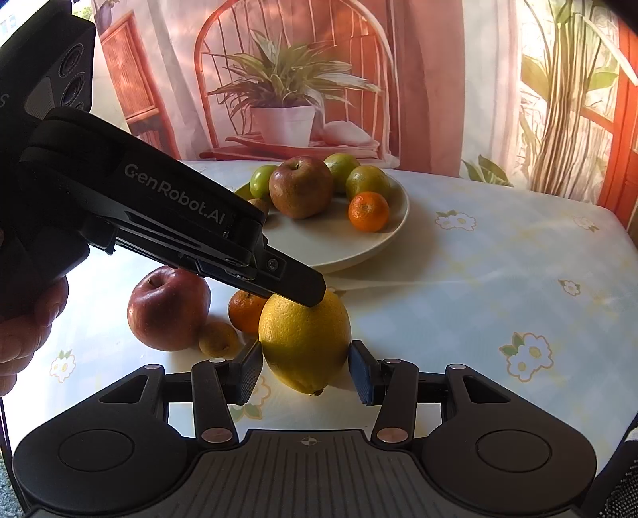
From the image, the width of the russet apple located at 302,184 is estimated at 6.3 centimetres.
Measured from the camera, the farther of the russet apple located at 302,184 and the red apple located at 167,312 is the russet apple.
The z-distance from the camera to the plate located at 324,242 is 27.5 centimetres.
